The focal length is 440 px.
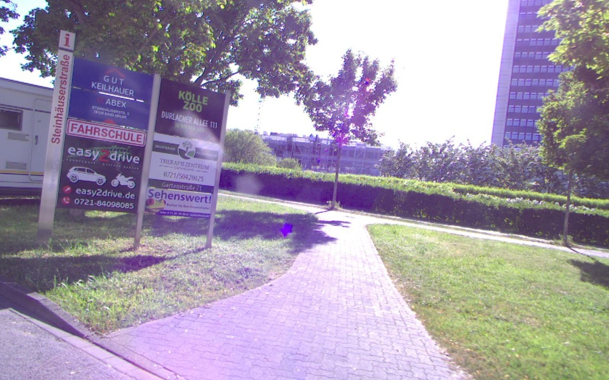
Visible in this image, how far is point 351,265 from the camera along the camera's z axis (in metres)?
8.54

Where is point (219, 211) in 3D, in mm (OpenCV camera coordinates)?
(-2711, 678, 14024)

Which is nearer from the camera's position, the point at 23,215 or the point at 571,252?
the point at 23,215

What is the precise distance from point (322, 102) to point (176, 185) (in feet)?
51.7

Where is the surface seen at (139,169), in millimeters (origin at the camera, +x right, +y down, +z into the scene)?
(-2713, -332, 7222)

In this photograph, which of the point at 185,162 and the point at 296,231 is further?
the point at 296,231

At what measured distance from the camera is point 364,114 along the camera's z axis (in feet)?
68.6

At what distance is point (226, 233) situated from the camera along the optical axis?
1030 centimetres

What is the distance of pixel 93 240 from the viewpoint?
26.0 feet

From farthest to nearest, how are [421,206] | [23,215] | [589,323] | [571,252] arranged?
1. [421,206]
2. [571,252]
3. [23,215]
4. [589,323]

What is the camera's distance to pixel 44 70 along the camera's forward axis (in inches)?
729

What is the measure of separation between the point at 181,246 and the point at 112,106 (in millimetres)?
2663

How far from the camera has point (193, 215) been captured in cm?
795

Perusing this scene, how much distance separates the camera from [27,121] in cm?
1049

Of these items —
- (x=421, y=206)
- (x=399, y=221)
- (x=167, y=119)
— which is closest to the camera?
(x=167, y=119)

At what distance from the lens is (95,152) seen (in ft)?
22.6

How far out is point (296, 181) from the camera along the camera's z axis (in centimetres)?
2665

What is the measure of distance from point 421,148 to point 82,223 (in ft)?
117

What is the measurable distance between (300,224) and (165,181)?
674cm

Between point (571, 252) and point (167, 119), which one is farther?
point (571, 252)

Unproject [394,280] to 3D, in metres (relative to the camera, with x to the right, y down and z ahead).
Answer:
(1.54, 1.50, 7.57)

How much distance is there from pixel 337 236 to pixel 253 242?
11.7 ft

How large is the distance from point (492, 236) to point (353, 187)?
28.4 feet
